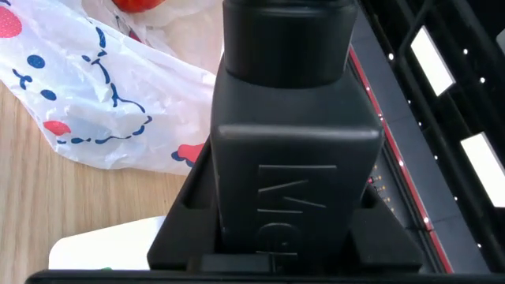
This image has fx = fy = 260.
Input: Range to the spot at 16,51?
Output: 105 millimeters.
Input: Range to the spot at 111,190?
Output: 158 millimeters.
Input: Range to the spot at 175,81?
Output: 148 millimeters.
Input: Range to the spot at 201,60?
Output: 306 millimeters.
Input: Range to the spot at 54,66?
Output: 110 millimeters.
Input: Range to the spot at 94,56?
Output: 116 millimeters.
